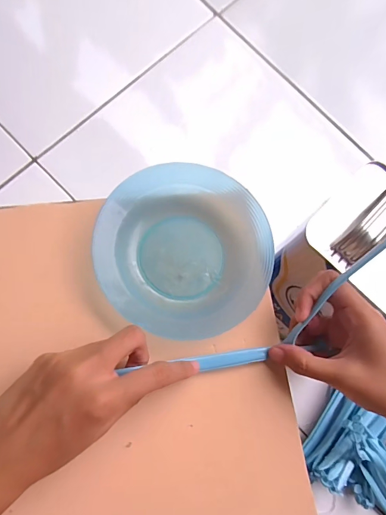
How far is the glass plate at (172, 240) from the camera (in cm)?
27.5
